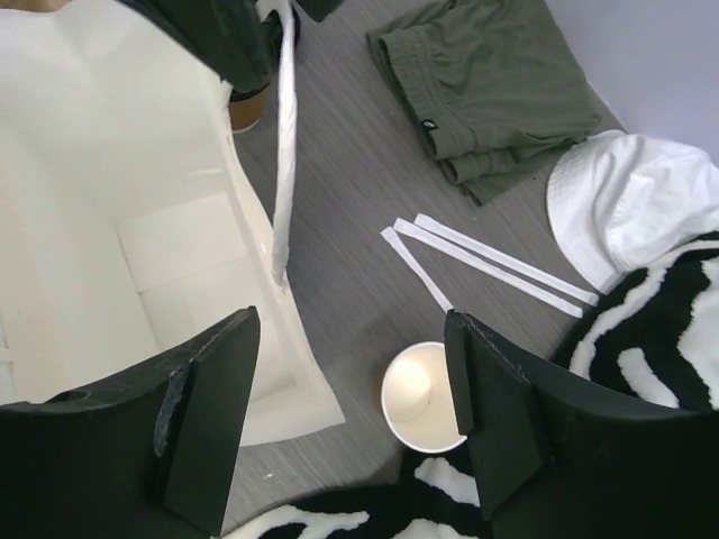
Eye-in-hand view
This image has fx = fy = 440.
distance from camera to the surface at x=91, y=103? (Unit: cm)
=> about 23.9 cm
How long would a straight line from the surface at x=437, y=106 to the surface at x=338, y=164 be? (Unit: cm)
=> about 12.6 cm
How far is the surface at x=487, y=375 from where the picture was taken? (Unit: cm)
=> about 11.1 cm
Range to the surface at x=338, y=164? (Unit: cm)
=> about 48.3 cm
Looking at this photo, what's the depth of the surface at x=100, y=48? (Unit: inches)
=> about 8.1 in
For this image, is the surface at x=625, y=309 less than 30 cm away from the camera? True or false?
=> false
